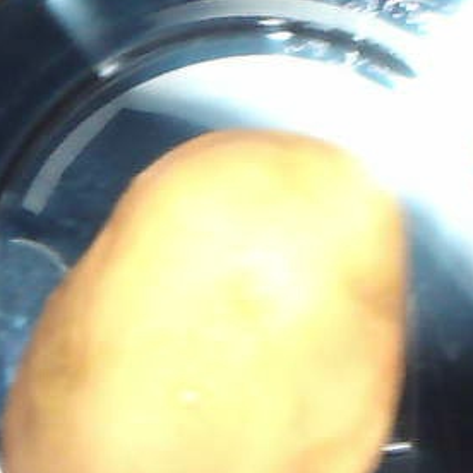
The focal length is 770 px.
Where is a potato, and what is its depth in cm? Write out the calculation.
Position in the image: (216, 353)
Endpoints: (29, 345), (401, 345)
Size in the image = 401 - 29 = 372 px
Actual size ≈ 5.5 cm
Depth = focal length * actual size / size in the image = 770 * 5.5 / 372 = 11.4 cm
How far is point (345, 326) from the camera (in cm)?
11.1
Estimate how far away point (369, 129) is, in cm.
19.1
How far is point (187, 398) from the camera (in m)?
0.10
